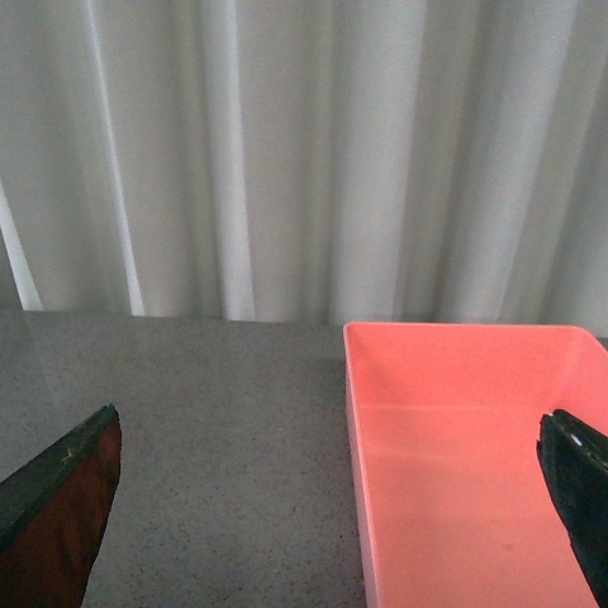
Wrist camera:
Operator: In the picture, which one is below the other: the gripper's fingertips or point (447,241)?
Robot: In the picture, the gripper's fingertips are below point (447,241).
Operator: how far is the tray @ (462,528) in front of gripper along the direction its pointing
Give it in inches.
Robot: 7.7 in.
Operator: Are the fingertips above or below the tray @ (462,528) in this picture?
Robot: In the picture, the fingertips are above the tray @ (462,528).
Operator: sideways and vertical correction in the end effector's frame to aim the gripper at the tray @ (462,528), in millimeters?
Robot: You'd move 143 mm right and 298 mm down.
